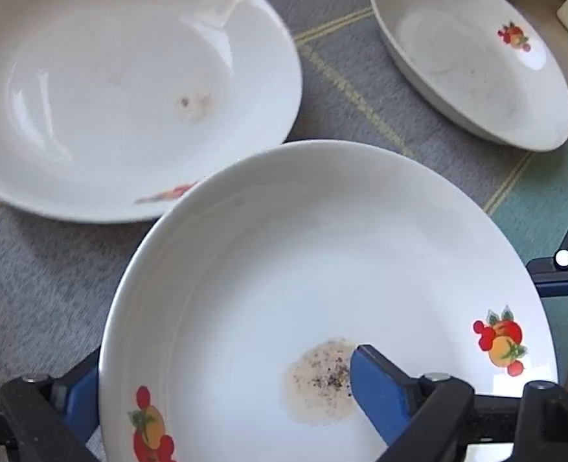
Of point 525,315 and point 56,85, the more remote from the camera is point 56,85.
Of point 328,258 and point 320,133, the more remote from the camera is point 320,133.
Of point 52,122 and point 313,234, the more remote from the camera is point 52,122.
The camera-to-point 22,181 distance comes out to one hundred eighty millimetres.
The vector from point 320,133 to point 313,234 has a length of ninety-seven millimetres.
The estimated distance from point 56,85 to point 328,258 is one hundred fifty-seven millimetres.
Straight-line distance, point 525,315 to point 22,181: two hundred eleven millimetres.
